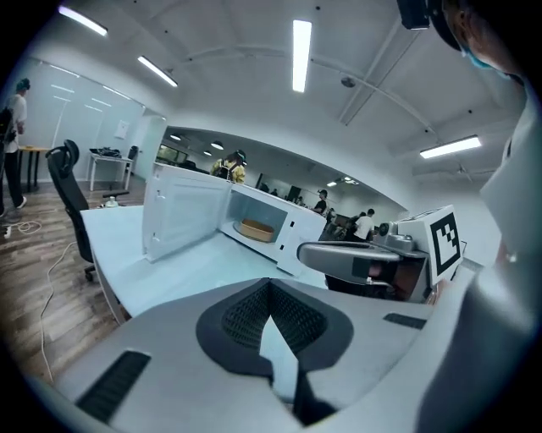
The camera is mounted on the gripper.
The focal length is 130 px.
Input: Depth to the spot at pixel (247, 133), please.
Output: Approximately 3.01 m.
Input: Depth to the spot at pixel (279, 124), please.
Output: About 2.84 m from the camera.
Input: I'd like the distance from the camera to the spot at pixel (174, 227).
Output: Estimated at 0.33 m.
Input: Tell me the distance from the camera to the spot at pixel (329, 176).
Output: 4.32 m.
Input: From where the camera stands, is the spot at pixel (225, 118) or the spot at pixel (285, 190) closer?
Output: The spot at pixel (225, 118) sits closer.
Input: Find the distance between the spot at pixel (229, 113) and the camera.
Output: 2.93 m or so.
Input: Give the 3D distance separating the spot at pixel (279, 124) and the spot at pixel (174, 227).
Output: roughly 3.49 m
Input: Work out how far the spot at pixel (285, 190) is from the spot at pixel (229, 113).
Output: 3.14 m
